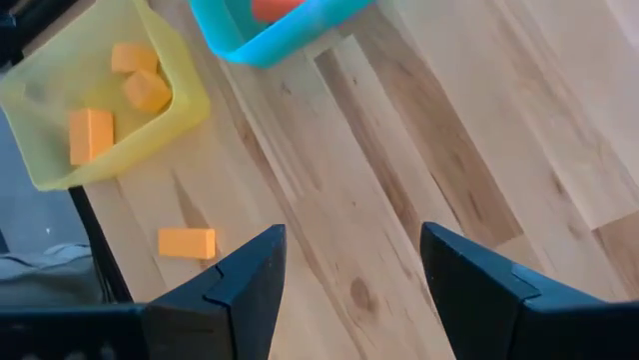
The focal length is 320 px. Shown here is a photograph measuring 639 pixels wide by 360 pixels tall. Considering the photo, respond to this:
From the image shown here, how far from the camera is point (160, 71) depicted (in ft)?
1.16

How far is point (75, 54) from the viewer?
33.3 centimetres

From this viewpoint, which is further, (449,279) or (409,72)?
(409,72)

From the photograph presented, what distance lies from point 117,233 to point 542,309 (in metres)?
0.43

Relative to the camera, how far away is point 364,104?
30.4cm

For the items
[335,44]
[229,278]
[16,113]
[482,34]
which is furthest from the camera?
[16,113]

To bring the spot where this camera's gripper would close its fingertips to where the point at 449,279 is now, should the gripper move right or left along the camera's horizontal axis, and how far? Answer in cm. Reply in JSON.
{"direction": "right", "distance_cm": 2.2}

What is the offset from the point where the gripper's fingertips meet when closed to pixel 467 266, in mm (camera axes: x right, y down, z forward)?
(23, 2, -33)

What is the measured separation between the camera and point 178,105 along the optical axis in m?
0.29

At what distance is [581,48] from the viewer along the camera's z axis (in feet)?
0.85

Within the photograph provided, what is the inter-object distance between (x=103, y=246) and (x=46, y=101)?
17.8cm

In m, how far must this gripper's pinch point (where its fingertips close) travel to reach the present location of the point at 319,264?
0.22

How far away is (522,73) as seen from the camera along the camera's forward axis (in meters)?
0.27

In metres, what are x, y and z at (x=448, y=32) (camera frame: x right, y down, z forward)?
(0.109, -0.130, 0.284)

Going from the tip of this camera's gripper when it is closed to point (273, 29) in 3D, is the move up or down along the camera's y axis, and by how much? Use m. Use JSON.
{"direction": "up", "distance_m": 0.138}

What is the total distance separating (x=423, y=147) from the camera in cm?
29.2

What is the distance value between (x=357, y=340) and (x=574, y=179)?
0.780ft

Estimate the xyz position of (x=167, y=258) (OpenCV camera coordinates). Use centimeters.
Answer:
(-17.8, 8.8, 36.3)

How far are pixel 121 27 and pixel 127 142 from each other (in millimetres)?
122

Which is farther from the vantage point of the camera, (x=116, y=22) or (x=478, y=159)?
(x=116, y=22)

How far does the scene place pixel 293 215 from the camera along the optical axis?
1.066 ft

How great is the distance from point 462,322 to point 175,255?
33.0cm

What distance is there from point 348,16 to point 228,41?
0.12 metres

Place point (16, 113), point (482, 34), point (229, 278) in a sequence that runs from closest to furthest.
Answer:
point (229, 278)
point (482, 34)
point (16, 113)

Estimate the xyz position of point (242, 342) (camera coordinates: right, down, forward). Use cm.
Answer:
(-1.7, 3.3, 6.6)

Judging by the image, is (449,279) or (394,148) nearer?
(449,279)

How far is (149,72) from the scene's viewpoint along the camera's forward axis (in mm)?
339
